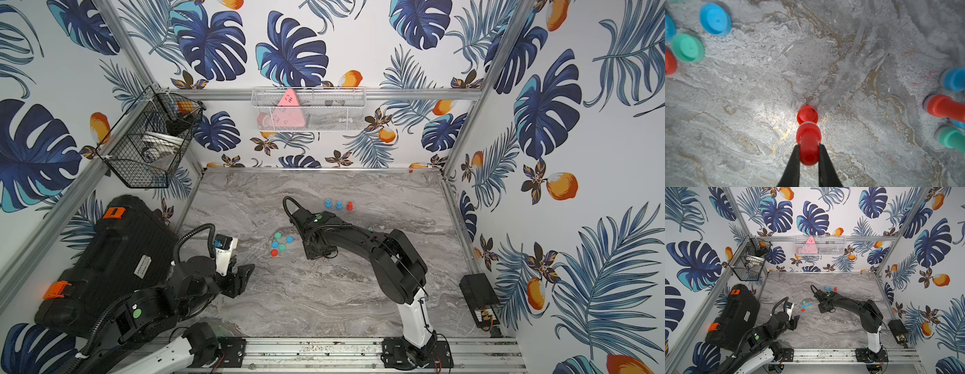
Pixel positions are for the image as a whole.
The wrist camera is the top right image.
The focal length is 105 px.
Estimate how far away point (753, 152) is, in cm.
14.4
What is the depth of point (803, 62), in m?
0.122
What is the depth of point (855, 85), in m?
0.130
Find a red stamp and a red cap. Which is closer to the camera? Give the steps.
Red stamp: at (808, 134), depth ≈ 9.3 cm
Red cap: at (807, 114), depth ≈ 12.6 cm
Comparison: 9.3 < 12.6
Closer to the camera: red stamp
